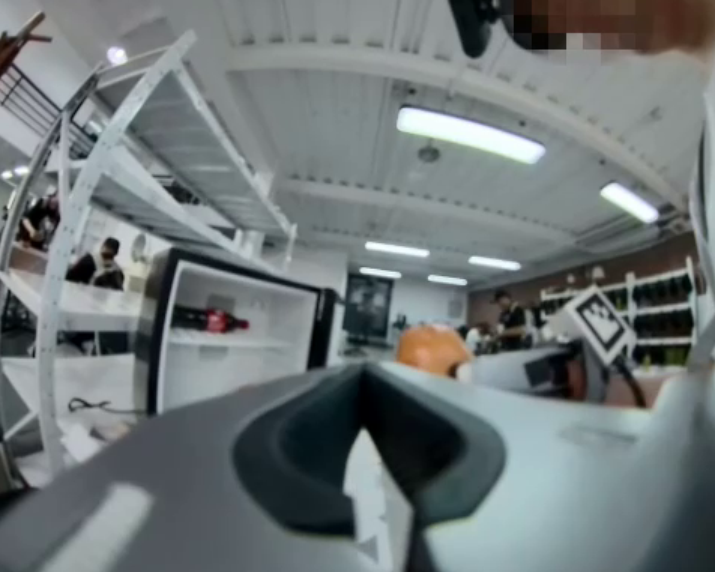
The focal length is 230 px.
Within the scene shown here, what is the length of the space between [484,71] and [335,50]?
1045 mm

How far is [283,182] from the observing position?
9.169ft

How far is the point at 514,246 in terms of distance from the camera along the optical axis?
12.820ft

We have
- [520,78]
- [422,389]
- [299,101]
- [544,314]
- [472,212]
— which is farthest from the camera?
[544,314]

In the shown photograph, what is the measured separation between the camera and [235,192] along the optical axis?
1345 millimetres

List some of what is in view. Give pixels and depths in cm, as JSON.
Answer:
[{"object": "fridge", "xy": [230, 340], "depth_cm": 51.3}]

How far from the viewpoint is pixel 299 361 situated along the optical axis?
64.2cm

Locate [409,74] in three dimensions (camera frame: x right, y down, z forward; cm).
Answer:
(33.3, -132.7, 103.9)

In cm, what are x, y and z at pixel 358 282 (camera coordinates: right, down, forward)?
(1.7, -6.6, 522.5)

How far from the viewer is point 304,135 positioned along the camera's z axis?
6.549 feet

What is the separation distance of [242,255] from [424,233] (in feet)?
11.178

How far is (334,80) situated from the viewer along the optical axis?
130.7cm

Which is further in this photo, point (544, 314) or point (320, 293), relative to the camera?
point (544, 314)

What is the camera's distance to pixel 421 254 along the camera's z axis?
14.612ft

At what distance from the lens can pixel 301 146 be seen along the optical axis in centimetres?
217.1

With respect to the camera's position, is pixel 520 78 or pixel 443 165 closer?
pixel 520 78

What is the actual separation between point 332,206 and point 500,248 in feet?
11.112

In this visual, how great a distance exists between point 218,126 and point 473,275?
5.511 metres
